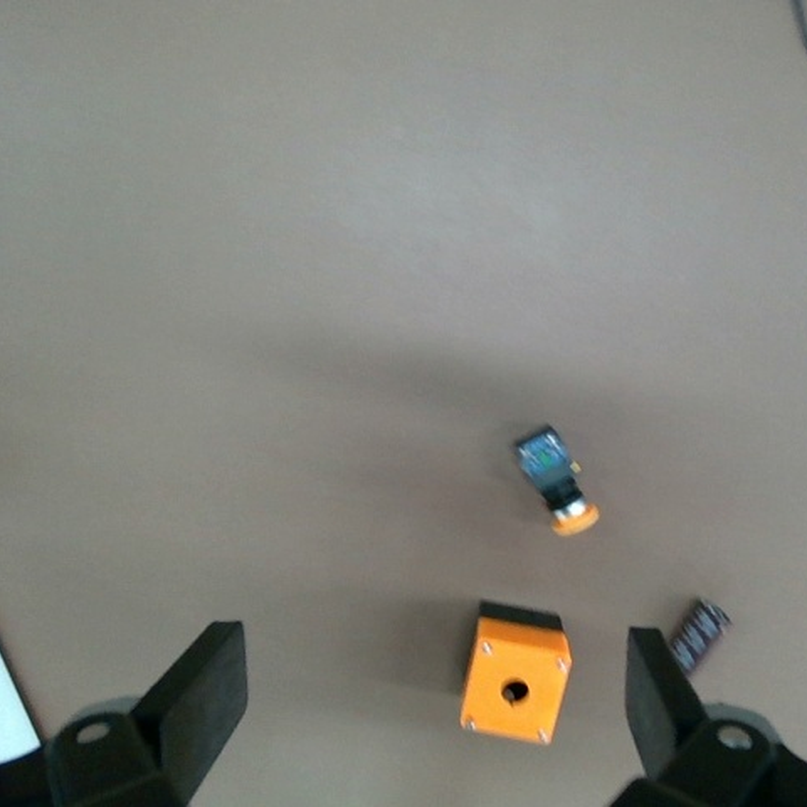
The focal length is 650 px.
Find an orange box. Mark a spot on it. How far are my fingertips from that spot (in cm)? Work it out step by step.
Where the fingertips would meet: pixel (442, 642), depth ≈ 16.4 cm
Orange box: pixel (520, 659), depth ≈ 49.2 cm
Forward = object depth - fingertip depth = 49.2 - 16.4 = 32.8 cm
Right of the fingertips ≈ 3.7 cm
Down from the fingertips ≈ 13.3 cm
Total distance = √(forward² + right² + down²) = √(32.8² + 3.7² + 13.3²) = 35.6 cm
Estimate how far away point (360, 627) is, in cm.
55.3
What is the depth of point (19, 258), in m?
0.49
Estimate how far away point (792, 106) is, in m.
0.47
